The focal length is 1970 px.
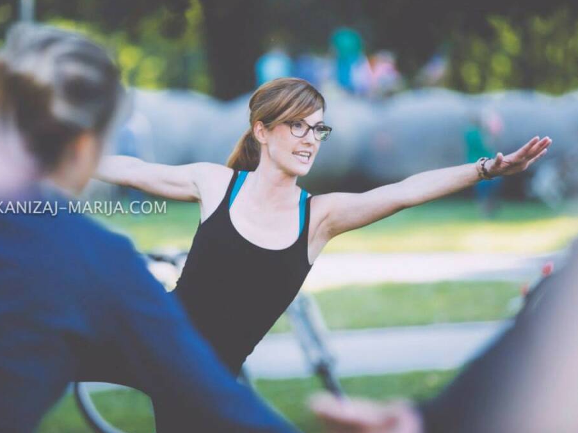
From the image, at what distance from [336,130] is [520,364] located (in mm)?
26014

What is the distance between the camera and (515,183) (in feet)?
119

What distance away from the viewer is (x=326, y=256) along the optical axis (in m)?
23.2

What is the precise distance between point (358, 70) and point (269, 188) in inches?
1111

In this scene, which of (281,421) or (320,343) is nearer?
(281,421)

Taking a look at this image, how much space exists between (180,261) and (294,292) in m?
3.94

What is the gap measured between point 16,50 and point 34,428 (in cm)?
70

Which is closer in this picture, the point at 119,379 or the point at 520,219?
the point at 119,379

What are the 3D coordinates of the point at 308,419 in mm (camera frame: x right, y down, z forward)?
(105, 1108, 10757)

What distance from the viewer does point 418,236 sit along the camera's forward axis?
2623 centimetres

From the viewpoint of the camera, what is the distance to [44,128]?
363cm

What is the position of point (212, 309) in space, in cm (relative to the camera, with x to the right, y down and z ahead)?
(-24, 30, 627)

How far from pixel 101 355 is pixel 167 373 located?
0.60 feet

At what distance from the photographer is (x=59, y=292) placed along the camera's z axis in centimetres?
354

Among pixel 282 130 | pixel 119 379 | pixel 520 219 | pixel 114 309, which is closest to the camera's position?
pixel 114 309

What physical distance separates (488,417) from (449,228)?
2519cm

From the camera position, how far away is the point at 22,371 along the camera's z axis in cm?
351

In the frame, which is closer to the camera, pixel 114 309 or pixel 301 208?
pixel 114 309

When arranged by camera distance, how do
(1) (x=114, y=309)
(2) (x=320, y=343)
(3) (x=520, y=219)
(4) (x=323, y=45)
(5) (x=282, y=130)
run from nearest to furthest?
(1) (x=114, y=309)
(5) (x=282, y=130)
(2) (x=320, y=343)
(3) (x=520, y=219)
(4) (x=323, y=45)

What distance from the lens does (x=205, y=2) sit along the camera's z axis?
944 cm

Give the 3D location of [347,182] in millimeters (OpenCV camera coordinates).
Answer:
(864, -503, 29214)

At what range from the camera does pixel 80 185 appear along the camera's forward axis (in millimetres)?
3739

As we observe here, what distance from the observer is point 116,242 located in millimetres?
3607
